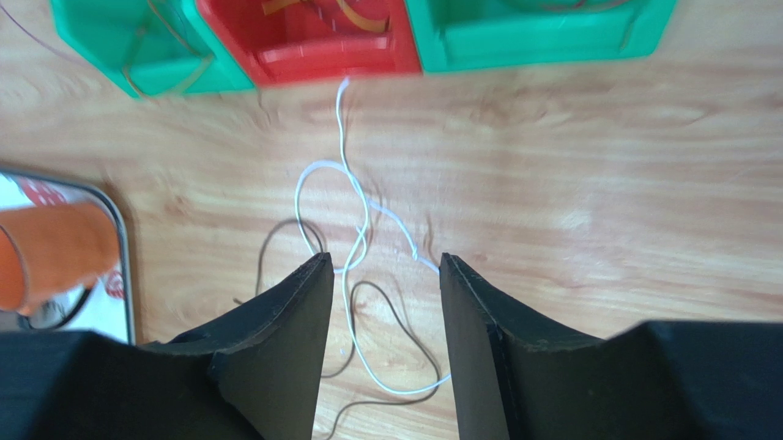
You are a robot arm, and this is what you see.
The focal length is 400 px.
Input: one word, left or right: which side of the orange mug is the green bin located at 474,34 on in the picture?
Output: right
Input: To reach the orange mug in this image, which way should the green bin located at 474,34 go vertically?
Output: down
Input: Does sliding the orange mug across to the green bin located at 474,34 bring it closer to the camera or take it farther from the camera?
Output: closer
